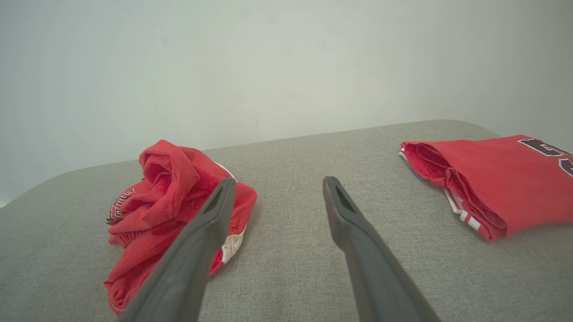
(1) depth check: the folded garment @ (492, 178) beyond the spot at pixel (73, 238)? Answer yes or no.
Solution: No.
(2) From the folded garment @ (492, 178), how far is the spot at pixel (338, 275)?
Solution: Approximately 19.0 centimetres.
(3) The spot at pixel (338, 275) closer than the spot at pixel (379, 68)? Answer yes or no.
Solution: Yes.
